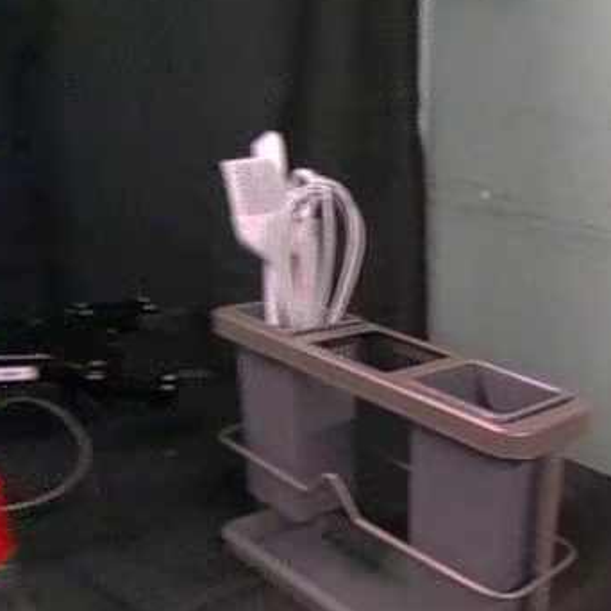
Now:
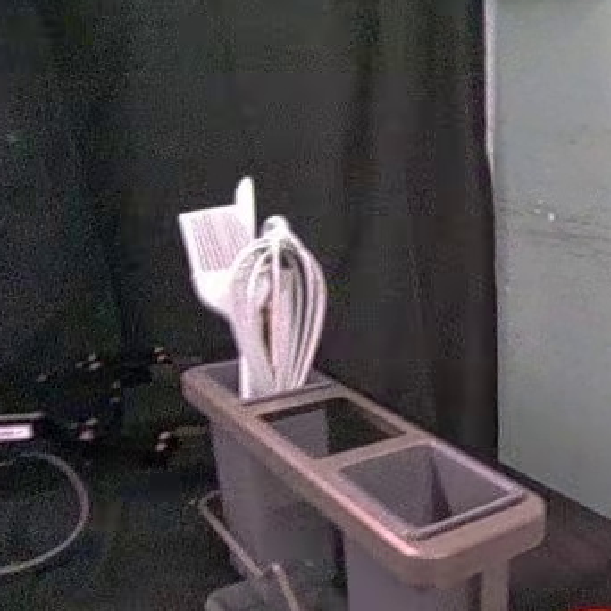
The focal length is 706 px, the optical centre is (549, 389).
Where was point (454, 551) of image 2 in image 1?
[533, 431]
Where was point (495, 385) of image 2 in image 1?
hidden
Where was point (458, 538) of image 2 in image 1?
[531, 424]
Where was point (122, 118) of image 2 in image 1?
[53, 74]
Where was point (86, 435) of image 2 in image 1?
[94, 375]
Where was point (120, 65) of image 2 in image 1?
[52, 17]
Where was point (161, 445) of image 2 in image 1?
[167, 386]
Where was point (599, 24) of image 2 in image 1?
[536, 13]
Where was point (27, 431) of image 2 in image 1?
[29, 372]
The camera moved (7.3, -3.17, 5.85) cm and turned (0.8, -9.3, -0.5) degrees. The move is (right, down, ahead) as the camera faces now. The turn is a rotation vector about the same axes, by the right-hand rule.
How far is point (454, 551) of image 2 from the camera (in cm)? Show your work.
Match in image 1: (533, 431)
Lens distortion: small
Corrected for the turn = (533, 431) rotated by (-0.8, 9.3, 0.5) degrees = (648, 442)
Parallax in x = 648 - 454 = 194 px
Pixels from centre = 648 - 549 = 99 px
Depth = (focal length × move right - pixels from centre × move ahead) / parallax = (706 × 7.3 - 99 × 5.85) / 194 = (5153.8 - 579.15) / 194 = 4574.65 / 194 = 23.6 cm
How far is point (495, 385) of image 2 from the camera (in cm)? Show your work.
Match in image 1: hidden, so can't triangulate
Depth by eye ≈ 114.5 cm
